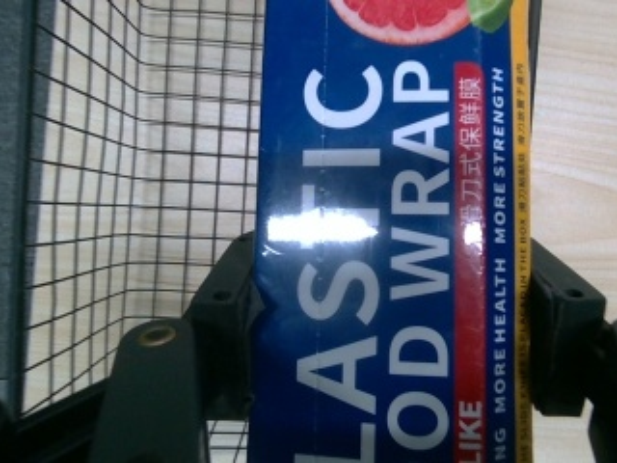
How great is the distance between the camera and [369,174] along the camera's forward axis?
0.252 ft

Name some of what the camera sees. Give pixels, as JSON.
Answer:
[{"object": "basket mesh", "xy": [124, 174]}]

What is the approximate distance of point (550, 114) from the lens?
199 millimetres

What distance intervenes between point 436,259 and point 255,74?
6.04 inches

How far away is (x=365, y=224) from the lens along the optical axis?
0.253 feet

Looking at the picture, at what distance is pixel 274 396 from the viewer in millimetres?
79

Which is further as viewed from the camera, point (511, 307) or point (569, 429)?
point (569, 429)

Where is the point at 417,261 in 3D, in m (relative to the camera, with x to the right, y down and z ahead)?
(0.020, 0.005, 0.075)

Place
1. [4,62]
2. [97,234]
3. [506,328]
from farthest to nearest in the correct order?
[4,62] > [97,234] > [506,328]

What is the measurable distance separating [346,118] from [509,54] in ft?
0.107

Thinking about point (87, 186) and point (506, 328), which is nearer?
point (506, 328)

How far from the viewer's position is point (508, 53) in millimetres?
75

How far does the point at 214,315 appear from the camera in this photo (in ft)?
0.241

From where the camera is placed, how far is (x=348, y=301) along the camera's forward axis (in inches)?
3.05

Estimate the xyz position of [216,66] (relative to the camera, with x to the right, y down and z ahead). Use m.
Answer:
(-0.042, -0.077, 0.198)

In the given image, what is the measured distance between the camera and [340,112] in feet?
0.256

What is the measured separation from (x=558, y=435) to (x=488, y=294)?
0.188 m

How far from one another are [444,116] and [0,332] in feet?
3.629
